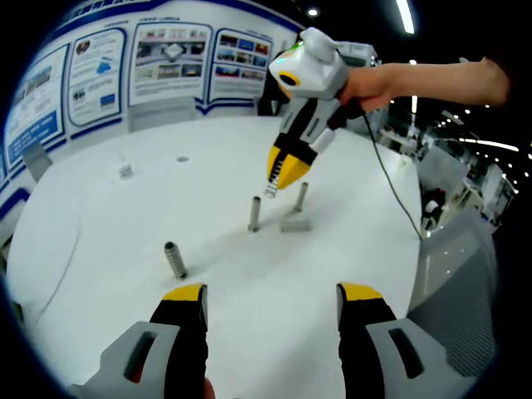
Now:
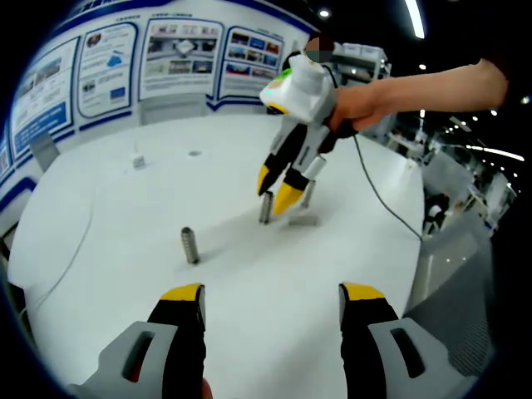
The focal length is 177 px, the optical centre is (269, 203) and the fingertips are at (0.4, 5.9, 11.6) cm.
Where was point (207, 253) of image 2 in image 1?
[195, 266]
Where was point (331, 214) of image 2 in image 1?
[325, 217]
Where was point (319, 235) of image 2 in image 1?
[313, 239]
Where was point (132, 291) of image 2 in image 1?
[121, 307]
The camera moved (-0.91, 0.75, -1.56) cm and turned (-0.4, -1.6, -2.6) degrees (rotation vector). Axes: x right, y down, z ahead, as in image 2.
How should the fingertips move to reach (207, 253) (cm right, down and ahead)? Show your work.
Same point in image 1: (195, 266)
Lens distortion: too large to triangulate
Depth by eye: about 22.2 cm
Right of the camera: about -8.3 cm
Down from the camera: about 6.7 cm
Offset = (right, down, depth) - fingertips = (-8.3, 6.7, 22.2) - (0.4, 5.9, 11.6) = (-8.7, 0.8, 10.6) cm
Is that point where the fingertips would close? no
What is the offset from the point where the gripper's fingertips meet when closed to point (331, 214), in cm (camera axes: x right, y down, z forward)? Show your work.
Same point in image 1: (325, 217)
Lens distortion: small
Corrected for the turn = (325, 217) rotated by (0.4, 1.6, 2.6) degrees = (330, 219)
Disparity in y = 219 - 214 = 5 px, too small to triangulate
Depth by eye: about 33.8 cm
Right of the camera: about 12.4 cm
Down from the camera: about 2.2 cm
Offset = (right, down, depth) - fingertips = (12.4, 2.2, 33.8) - (0.4, 5.9, 11.6) = (12.0, -3.7, 22.2) cm
Is that point where the fingertips would close? no
